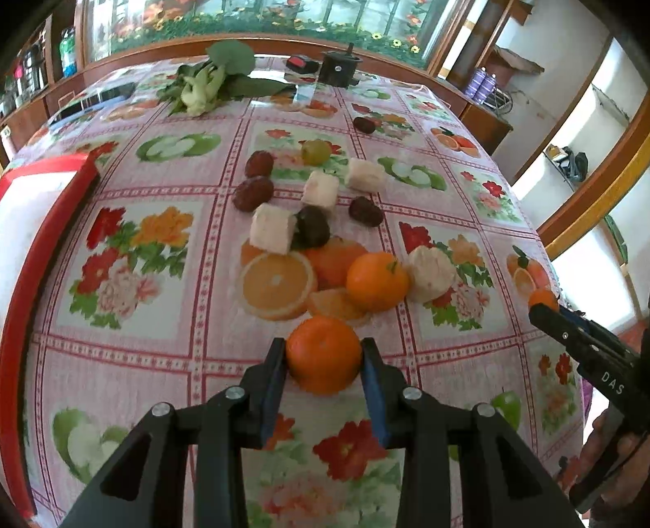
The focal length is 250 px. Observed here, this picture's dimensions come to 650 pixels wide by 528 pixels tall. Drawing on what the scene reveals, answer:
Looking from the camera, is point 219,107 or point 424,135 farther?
point 424,135

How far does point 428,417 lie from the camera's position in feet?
0.20

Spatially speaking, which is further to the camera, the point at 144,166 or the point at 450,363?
the point at 144,166

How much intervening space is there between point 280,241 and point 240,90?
0.26m

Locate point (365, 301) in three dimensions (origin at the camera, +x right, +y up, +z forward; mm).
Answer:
(22, -20, 134)

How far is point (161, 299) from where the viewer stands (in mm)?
119

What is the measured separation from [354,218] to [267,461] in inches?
6.44

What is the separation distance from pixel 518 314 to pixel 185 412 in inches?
9.99

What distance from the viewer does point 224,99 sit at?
252 millimetres

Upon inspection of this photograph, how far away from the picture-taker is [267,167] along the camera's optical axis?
17.5cm

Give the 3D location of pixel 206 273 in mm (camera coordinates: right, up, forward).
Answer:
(-69, -5, 135)

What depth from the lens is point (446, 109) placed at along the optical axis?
1.346 feet

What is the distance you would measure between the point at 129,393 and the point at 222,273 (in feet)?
0.29

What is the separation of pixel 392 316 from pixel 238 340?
0.09 metres

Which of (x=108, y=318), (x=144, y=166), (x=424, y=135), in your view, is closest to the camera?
(x=108, y=318)

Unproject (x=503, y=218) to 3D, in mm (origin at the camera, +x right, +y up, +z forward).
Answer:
(219, 59, 250)

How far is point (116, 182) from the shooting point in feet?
0.50

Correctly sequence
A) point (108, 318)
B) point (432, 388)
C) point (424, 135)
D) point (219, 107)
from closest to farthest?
point (108, 318) < point (432, 388) < point (219, 107) < point (424, 135)

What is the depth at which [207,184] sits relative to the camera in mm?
169

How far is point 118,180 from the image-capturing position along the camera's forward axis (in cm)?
15.3

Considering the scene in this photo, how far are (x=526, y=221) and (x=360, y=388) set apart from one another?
0.32 meters

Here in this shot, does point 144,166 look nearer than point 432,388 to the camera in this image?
No

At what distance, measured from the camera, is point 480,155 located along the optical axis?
323 millimetres
